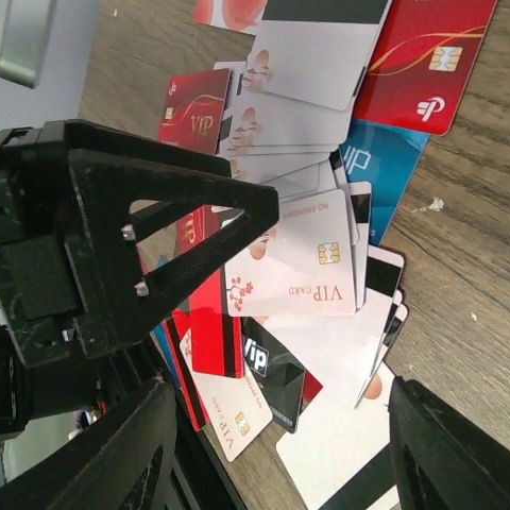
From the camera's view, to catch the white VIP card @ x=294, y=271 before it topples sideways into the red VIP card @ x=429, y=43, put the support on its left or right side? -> right
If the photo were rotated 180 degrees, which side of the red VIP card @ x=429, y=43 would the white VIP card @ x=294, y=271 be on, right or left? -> right
